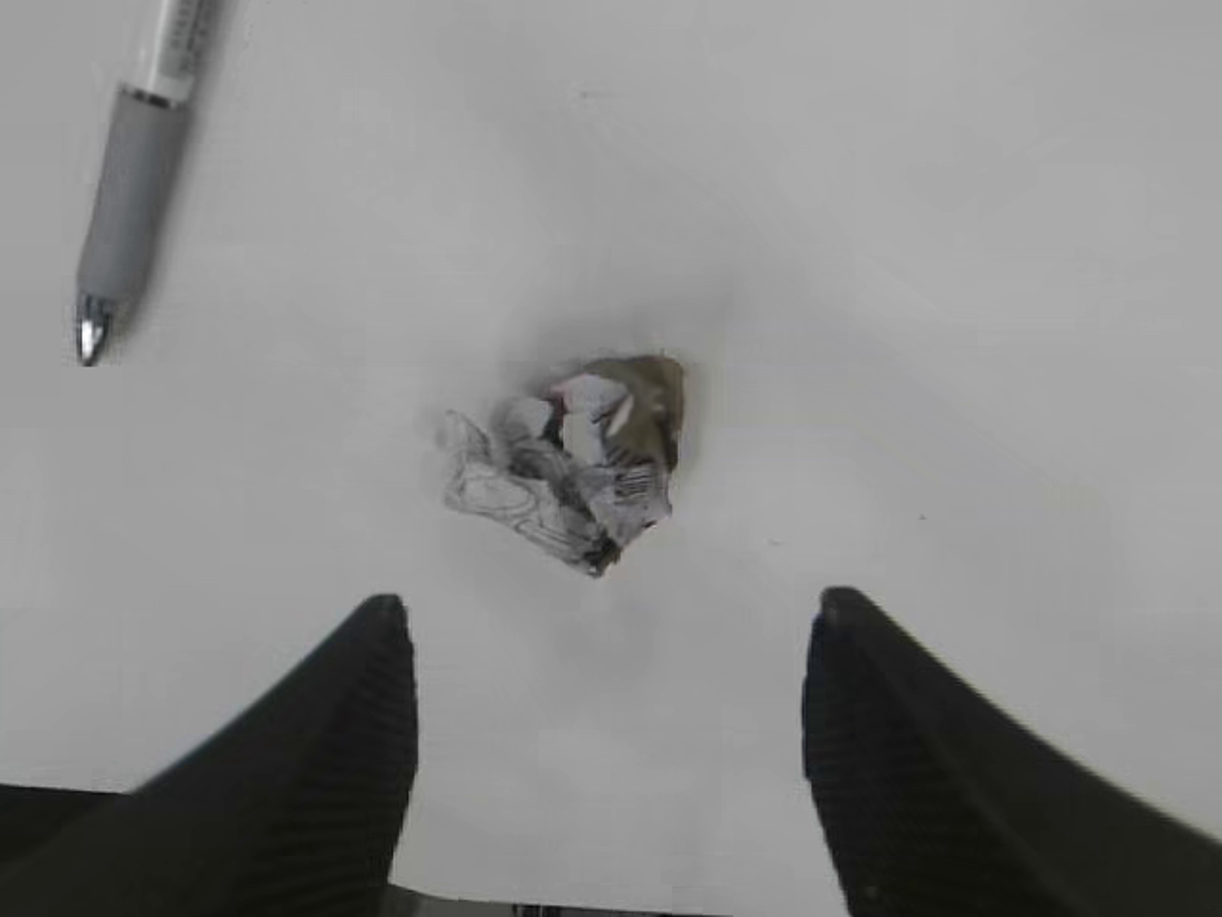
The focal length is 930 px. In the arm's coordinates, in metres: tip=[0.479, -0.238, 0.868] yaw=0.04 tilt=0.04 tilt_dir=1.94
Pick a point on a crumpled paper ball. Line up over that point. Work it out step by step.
Crumpled paper ball: pixel (564, 455)
Where the gripper would land: (602, 420)
Error right in the image ~ -0.007 m
Error up in the image ~ -0.007 m
Image right, in the arm's axes = (cos(yaw), sin(yaw)) = (cos(0.04), sin(0.04)) = (0.999, 0.040)
Image up, in the arm's axes = (-sin(yaw), cos(yaw)) = (-0.040, 0.999)
Move = error right * image right + error up * image up = -0.007 * (0.999, 0.040) + (-0.007) * (-0.040, 0.999) = (-0.007, -0.007) m
Goal = tip + move = (0.479, -0.238) + (-0.007, -0.007) = (0.472, -0.245) m
Distance to move = sqrt((-0.007)**2 + (-0.007)**2) = 0.010 m
Lined up already (within 0.02 m)? 0.010 < 0.02, so yes
